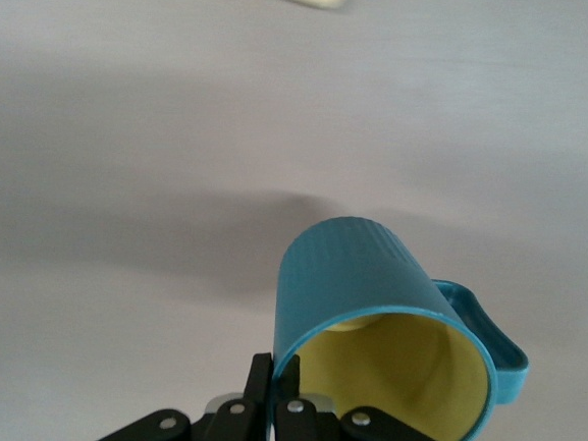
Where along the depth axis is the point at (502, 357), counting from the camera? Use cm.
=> The point at (502, 357) sits about 16.4 centimeters away.
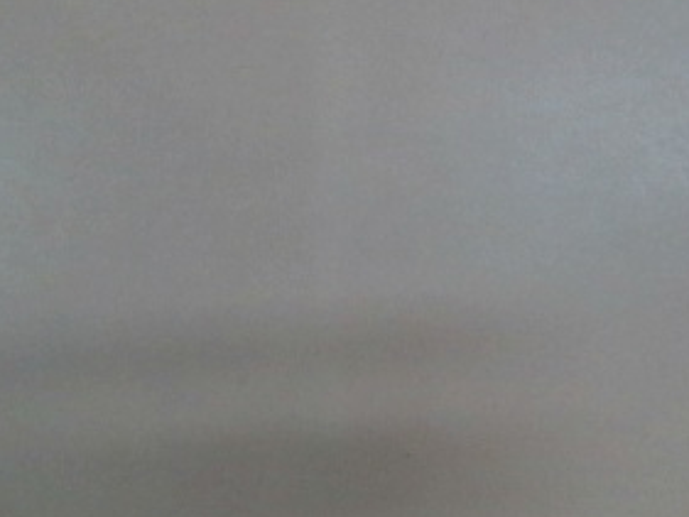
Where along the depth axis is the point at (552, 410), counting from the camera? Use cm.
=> The point at (552, 410) sits about 58.3 centimeters away.
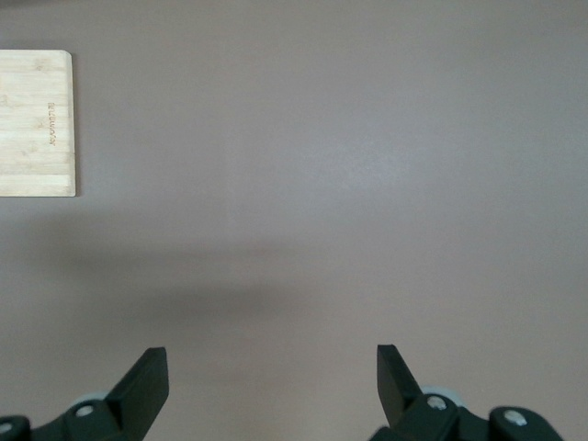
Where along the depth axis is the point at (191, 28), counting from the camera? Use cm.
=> The point at (191, 28) sits about 58.9 centimeters away.
